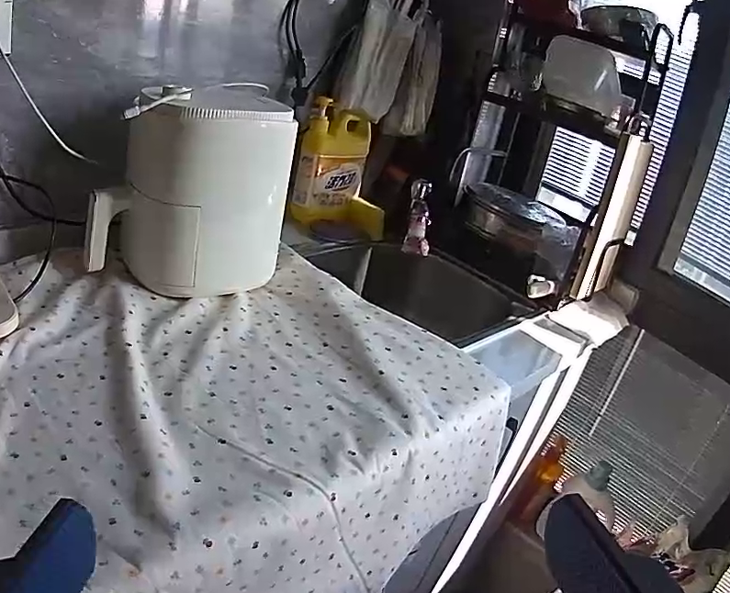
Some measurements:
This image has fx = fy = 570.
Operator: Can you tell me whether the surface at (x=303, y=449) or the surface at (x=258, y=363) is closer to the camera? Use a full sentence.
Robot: Comparing how far the surface at (x=303, y=449) and the surface at (x=258, y=363) are from the camera, the nearer is the surface at (x=303, y=449).
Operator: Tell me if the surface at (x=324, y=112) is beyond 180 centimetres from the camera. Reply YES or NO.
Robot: NO
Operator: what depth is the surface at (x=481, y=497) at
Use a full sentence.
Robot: The photo places the surface at (x=481, y=497) at a depth of 73.5 centimetres.
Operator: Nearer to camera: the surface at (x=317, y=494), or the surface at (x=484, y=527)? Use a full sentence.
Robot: For the surface at (x=317, y=494) versus the surface at (x=484, y=527), closer to the camera is the surface at (x=317, y=494).
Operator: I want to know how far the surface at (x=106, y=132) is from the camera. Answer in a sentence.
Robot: The distance between the camera and the surface at (x=106, y=132) comes out to 75.9 centimetres.
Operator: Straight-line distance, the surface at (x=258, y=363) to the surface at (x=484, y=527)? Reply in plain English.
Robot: Straight-line distance, the surface at (x=258, y=363) to the surface at (x=484, y=527): 72.8 centimetres.
